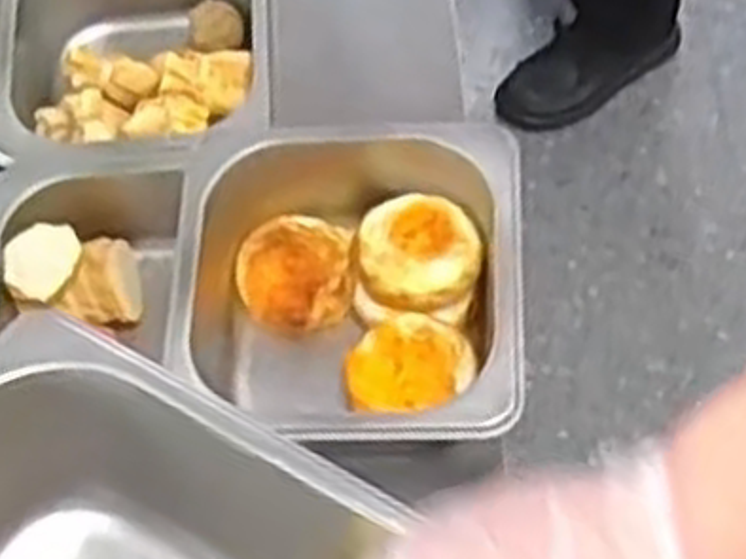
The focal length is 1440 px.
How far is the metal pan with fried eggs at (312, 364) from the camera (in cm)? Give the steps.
Edge pixels: (181, 286), (523, 286)
Actual span ~ 16.7 cm
Span in the image = 523 - 181 = 342 px
Depth = focal length * actual span / span in the image = 1440 * 16.7 / 342 = 70.3 cm
